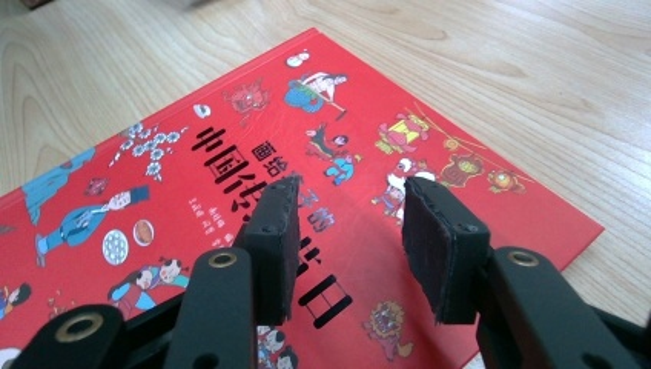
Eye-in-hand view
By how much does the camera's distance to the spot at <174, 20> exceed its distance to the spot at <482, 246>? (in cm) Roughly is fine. 18
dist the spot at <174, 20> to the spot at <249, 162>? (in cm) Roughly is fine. 17
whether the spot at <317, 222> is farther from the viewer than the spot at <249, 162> Nope.
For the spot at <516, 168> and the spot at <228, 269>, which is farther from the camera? spot at <516, 168>
